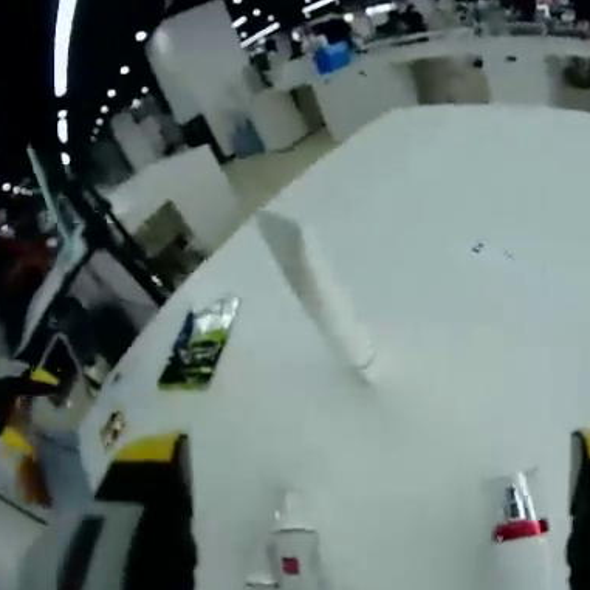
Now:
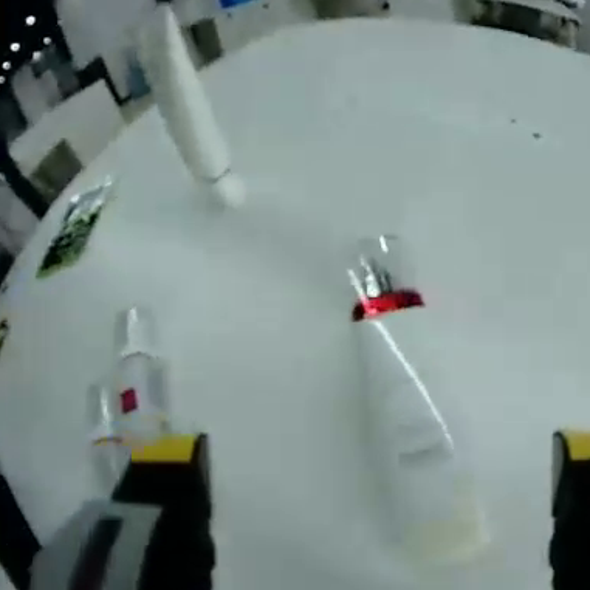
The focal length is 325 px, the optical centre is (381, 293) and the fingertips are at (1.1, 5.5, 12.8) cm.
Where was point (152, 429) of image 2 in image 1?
[314, 589]
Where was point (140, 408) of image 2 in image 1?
[302, 573]
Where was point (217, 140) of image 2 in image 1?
[359, 335]
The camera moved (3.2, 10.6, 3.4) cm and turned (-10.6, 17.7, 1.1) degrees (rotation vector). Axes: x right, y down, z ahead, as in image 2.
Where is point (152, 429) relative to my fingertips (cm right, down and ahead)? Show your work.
In image 1: (314, 589)
Lens distortion: too large to triangulate
Depth by eye ≈ 13.5 cm
Right of the camera ≈ -12.7 cm
Down from the camera ≈ 7.5 cm
From the fingertips = (right, down, depth) - fingertips = (-12.7, 7.5, 13.5) - (1.1, 5.5, 12.8) = (-13.8, 2.0, 0.7) cm
Between the fingers? no
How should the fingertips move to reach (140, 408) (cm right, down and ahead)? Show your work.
In image 1: (302, 573)
Lens distortion: too large to triangulate
Depth by eye ≈ 13.7 cm
Right of the camera ≈ -13.6 cm
Down from the camera ≈ 6.5 cm
From the fingertips = (right, down, depth) - fingertips = (-13.6, 6.5, 13.7) - (1.1, 5.5, 12.8) = (-14.7, 1.0, 0.9) cm
Between the fingers? no
